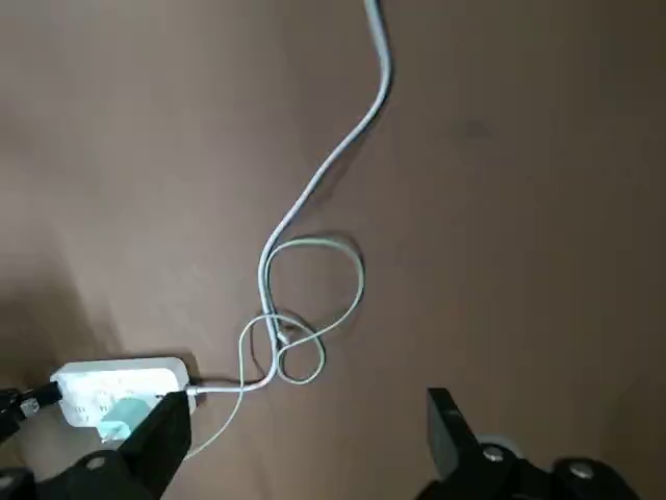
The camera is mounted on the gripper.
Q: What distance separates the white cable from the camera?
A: 0.503 m
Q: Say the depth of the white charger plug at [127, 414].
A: 0.500 m
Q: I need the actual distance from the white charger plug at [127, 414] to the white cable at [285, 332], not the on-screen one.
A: 0.223 m
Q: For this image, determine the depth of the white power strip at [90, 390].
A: 0.530 m
